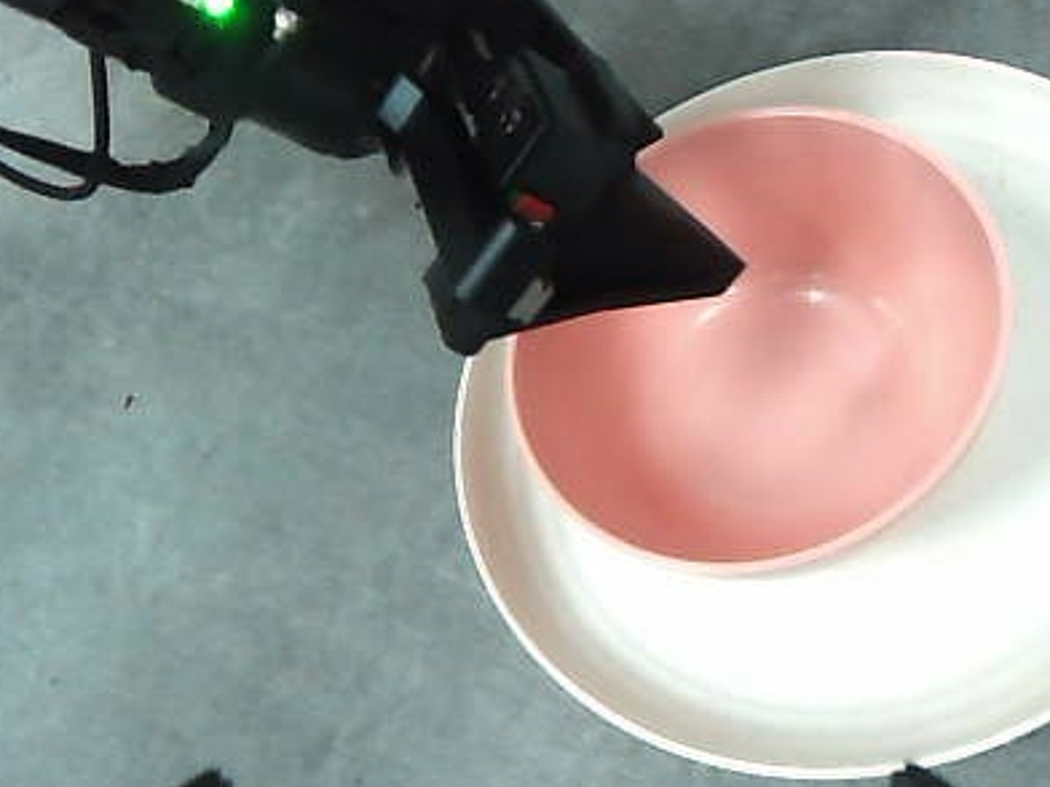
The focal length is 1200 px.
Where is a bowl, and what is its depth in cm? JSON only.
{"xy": [756, 426], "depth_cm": 33.8}
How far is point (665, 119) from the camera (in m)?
0.366
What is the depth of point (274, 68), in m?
0.230
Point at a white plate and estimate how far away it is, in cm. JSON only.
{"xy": [928, 643], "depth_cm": 30.2}
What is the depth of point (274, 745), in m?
0.357
